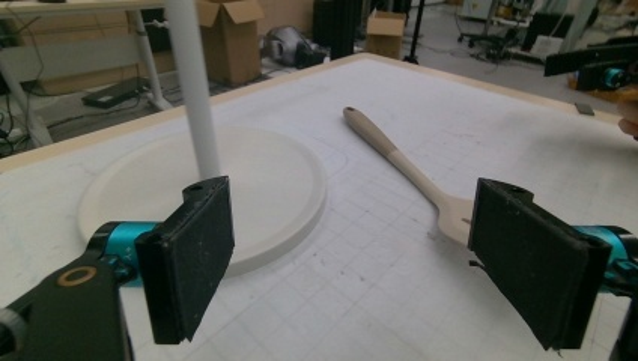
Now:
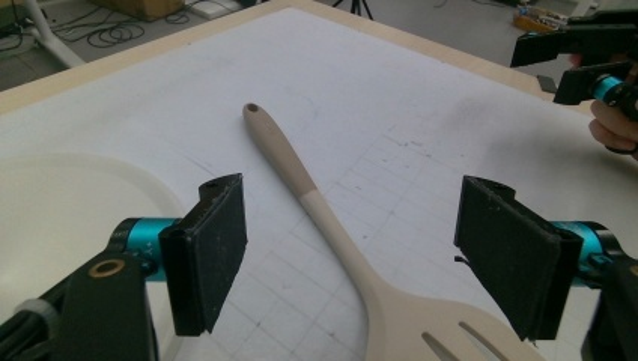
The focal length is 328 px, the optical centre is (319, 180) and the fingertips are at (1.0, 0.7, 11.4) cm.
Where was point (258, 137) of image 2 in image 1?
[354, 125]
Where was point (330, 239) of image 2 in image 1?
[410, 176]
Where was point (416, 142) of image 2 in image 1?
[468, 134]
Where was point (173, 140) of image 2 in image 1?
[298, 127]
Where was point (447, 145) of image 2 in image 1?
[494, 138]
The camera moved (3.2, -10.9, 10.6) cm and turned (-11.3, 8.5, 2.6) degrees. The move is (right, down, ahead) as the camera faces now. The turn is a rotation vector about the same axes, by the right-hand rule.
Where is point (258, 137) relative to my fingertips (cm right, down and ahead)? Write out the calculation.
Same point in image 1: (354, 125)
Lens distortion: small
With the camera's turn undone = (354, 125) rotated by (11.3, -8.5, -2.6) degrees = (301, 55)
Shift in y = 55 - 137 = -82 px
Pixels from centre = 55 - 180 = -125 px
Depth = (focal length * move down - pixels from centre * move ahead) / shift = (328 * (-10.9) - (-125) * 10.6) / (-82) = (-3575.2 - (-1325)) / (-82) = -2250.2 / (-82) = 27.4 cm
Right of the camera = (x - centre x) * depth / focal length = (258 - 319) * 27.4 / 328 = -5.1 cm
Down from the camera = (y - centre y) * depth / focal length = (137 - 180) * 27.4 / 328 = -3.6 cm
From the fingertips = (right, down, depth) - fingertips = (-5.1, -3.6, 27.4) - (1.0, 0.7, 11.4) = (-6.1, -4.3, 16.0) cm
Between the fingers? no
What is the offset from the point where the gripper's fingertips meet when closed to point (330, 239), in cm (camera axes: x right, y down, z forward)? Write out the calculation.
Same point in image 1: (410, 176)
Lens distortion: small
With the camera's turn undone = (410, 176) rotated by (11.3, -8.5, -2.6) degrees = (359, 108)
Shift in y = 108 - 239 = -131 px
Pixels from centre = 108 - 180 = -72 px
Depth = (focal length * move down - pixels from centre * move ahead) / shift = (328 * (-10.9) - (-72) * 10.6) / (-131) = (-3575.2 - (-763.2)) / (-131) = -2812 / (-131) = 21.5 cm
Right of the camera = (x - centre x) * depth / focal length = (330 - 319) * 21.5 / 328 = 0.7 cm
Down from the camera = (y - centre y) * depth / focal length = (239 - 180) * 21.5 / 328 = 3.9 cm
From the fingertips = (right, down, depth) - fingertips = (0.7, 3.9, 21.5) - (1.0, 0.7, 11.4) = (-0.3, 3.2, 10.1) cm
Between the fingers? no
